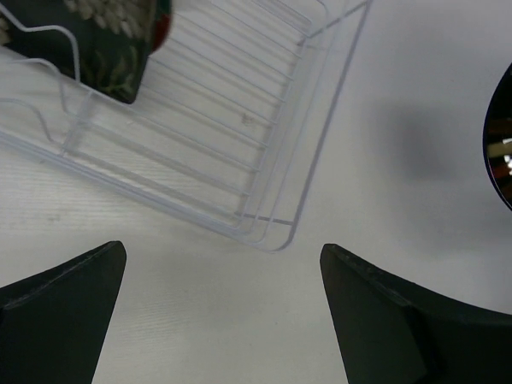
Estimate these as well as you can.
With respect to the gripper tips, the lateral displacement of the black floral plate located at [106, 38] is 101mm to the left.
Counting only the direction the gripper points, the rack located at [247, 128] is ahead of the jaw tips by 247mm.
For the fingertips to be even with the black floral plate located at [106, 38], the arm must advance 197mm.
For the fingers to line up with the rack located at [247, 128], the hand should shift 19mm to the right.
